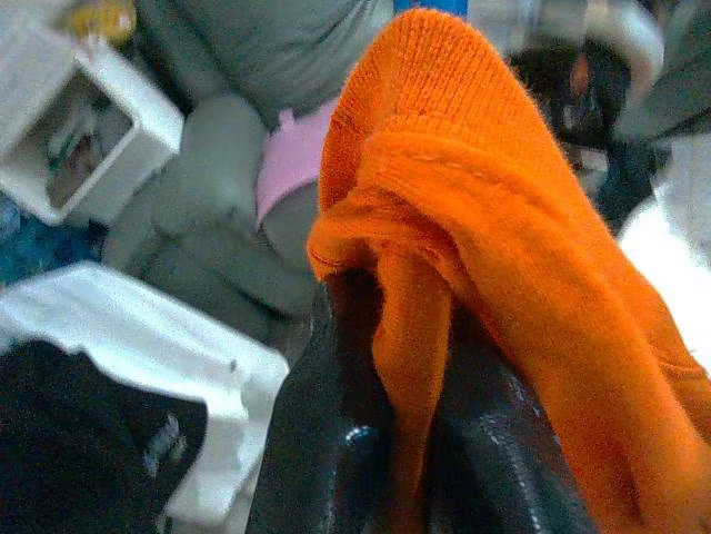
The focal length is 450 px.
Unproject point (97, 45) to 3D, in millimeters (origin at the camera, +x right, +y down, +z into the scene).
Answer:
(-644, -552, 1102)

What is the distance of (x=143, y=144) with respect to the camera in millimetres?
1077

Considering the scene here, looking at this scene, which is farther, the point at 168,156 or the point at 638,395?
the point at 168,156

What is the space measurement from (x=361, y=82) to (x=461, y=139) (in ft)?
0.09

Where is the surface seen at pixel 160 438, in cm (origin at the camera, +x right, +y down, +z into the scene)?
(-33.5, 29.0, 76.0)

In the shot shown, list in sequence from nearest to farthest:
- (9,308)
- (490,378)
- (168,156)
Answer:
(490,378)
(9,308)
(168,156)

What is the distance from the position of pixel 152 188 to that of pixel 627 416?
118.8cm

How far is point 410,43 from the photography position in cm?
7.2

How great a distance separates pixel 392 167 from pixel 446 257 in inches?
0.59

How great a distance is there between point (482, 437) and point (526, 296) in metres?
0.02

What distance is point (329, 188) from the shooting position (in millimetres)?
97

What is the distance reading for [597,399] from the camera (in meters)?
0.07

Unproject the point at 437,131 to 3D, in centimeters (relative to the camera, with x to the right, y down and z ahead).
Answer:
(1.2, -2.0, 6.7)

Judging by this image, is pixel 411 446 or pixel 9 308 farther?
pixel 9 308

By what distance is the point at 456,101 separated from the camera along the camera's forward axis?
0.07 meters

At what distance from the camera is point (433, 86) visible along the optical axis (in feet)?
0.23

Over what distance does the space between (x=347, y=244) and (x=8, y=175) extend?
1.29 meters

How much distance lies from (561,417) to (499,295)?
0.03 m

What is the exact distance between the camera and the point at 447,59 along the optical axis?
0.07 meters

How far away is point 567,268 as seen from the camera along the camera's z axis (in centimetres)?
6.2

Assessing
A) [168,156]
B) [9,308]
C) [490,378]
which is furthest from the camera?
[168,156]

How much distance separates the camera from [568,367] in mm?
66

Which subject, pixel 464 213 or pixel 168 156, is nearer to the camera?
pixel 464 213
